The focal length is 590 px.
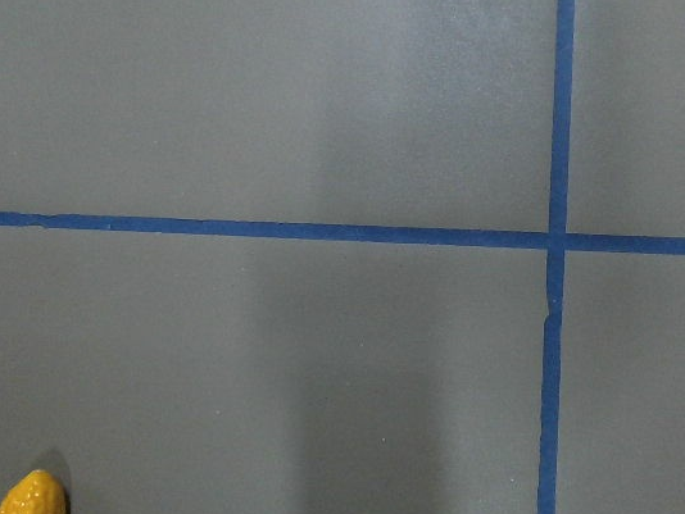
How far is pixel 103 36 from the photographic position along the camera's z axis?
0.411 metres

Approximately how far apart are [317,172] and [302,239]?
44 millimetres

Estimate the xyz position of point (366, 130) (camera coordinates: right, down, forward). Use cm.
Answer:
(1.5, -8.0, 37.1)

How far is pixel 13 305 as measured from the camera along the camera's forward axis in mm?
417

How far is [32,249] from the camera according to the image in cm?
41.5

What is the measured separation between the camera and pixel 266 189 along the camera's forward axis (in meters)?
0.383

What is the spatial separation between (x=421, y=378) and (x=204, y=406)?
14.0cm

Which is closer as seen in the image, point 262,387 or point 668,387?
point 668,387

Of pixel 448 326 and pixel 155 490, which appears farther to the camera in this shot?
pixel 155 490

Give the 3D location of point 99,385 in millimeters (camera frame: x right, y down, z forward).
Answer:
(-160, 85, 402)

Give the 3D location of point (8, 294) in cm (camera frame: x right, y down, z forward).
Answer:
(-22.9, 2.5, 41.8)

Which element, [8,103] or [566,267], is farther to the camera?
[8,103]

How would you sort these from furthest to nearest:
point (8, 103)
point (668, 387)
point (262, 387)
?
1. point (8, 103)
2. point (262, 387)
3. point (668, 387)

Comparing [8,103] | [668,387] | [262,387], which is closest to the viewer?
[668,387]

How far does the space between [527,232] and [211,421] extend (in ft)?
0.758

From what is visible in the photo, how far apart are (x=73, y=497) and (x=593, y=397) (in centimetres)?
33.7

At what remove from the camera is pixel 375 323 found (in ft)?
1.203

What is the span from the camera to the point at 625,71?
34.1cm

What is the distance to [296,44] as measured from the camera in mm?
382

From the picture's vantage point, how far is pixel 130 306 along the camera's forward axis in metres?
0.400

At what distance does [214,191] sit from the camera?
39.0 centimetres

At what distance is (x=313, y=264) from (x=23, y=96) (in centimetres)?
24.0

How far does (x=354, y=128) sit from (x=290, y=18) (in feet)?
0.281
